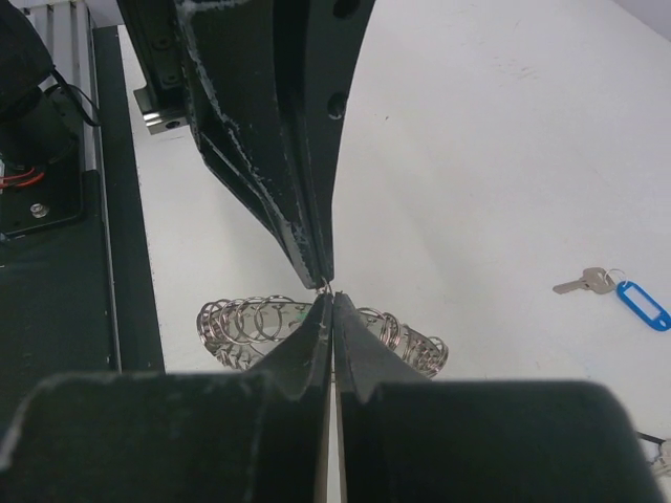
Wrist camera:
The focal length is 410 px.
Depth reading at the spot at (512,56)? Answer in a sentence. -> From where the picture was taken, the spot at (512,56) is about 0.527 m away.
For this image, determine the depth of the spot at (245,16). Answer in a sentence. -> From where the picture was taken, the spot at (245,16) is about 0.098 m away.
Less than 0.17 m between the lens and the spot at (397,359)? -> yes
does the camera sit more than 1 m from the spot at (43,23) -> no
